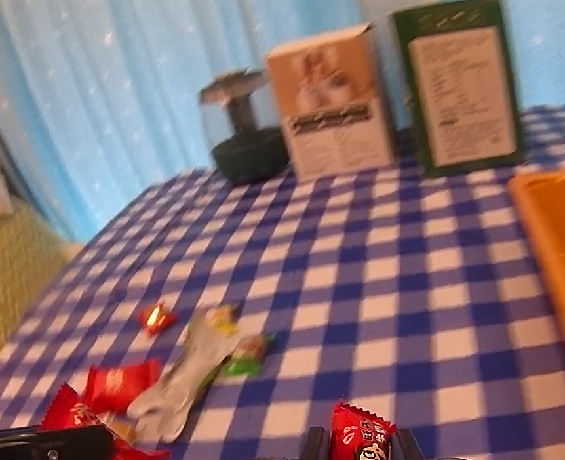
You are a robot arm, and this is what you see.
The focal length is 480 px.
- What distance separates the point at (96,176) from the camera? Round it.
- 139 cm
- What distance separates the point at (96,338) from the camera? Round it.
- 49 cm
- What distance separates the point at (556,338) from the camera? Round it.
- 28 cm
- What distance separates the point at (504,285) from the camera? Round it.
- 35 cm
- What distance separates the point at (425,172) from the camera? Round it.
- 56 cm
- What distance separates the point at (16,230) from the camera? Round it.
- 131 cm
